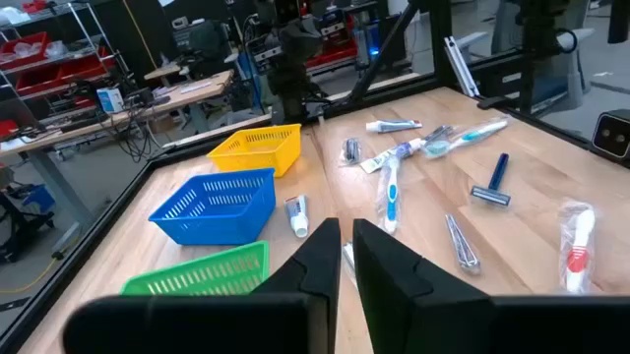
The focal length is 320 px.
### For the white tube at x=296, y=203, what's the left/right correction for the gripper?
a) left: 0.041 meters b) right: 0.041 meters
a) left: 0.041 meters

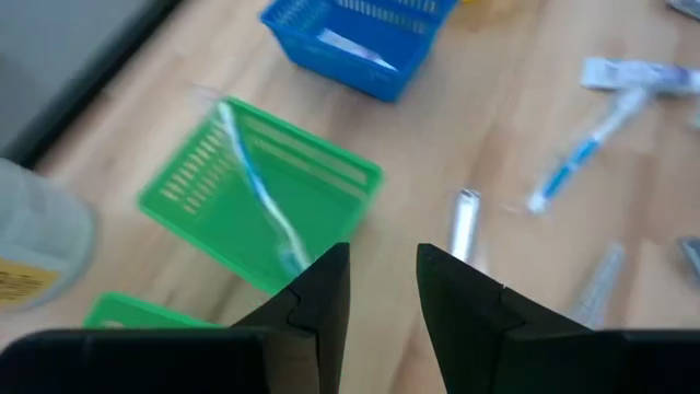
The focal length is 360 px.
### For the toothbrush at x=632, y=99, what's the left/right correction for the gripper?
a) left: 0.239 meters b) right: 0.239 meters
b) right: 0.239 meters

